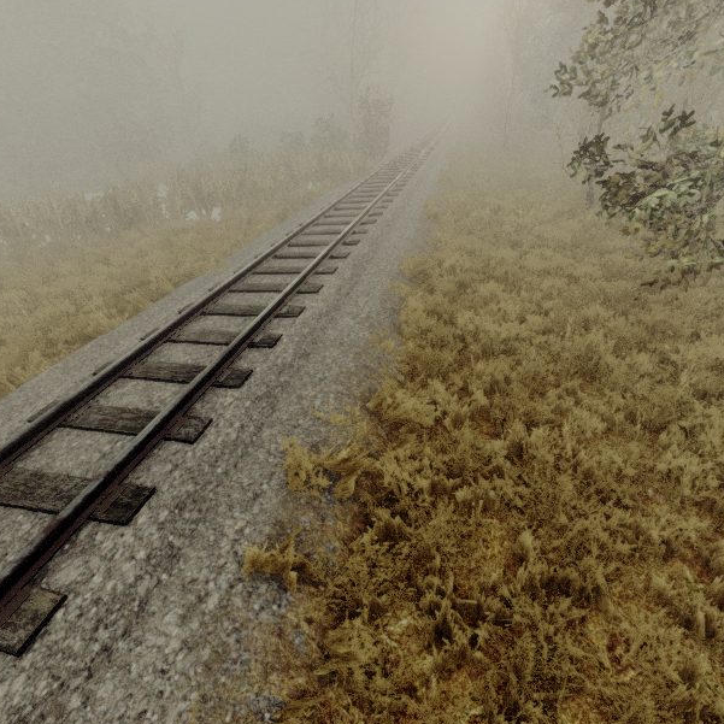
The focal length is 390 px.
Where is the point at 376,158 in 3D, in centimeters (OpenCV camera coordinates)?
(107, -1469, 2739)

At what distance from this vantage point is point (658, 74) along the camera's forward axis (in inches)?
229

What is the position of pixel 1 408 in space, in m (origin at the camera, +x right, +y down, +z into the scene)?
(-5.23, 0.67, 5.72)

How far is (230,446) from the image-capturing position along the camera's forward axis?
450cm

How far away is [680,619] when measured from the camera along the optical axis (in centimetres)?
312

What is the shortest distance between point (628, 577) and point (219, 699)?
341 centimetres

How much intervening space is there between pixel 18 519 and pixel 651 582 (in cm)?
594

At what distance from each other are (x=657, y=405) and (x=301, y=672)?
472 centimetres

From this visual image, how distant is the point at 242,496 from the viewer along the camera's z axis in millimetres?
3992

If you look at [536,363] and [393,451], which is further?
[536,363]

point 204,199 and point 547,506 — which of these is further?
point 204,199

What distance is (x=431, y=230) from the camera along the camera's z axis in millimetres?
11882

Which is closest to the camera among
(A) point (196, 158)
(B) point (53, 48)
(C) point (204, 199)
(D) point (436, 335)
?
(D) point (436, 335)

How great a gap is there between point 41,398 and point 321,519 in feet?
16.2

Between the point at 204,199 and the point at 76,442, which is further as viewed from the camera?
the point at 204,199

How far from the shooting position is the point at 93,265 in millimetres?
11720

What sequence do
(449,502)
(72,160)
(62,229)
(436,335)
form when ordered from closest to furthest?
(449,502)
(436,335)
(62,229)
(72,160)

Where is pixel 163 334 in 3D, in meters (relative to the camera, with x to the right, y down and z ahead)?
(-3.35, -0.48, 6.57)

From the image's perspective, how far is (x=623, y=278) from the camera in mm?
7889

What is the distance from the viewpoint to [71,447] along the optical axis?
4.65 meters
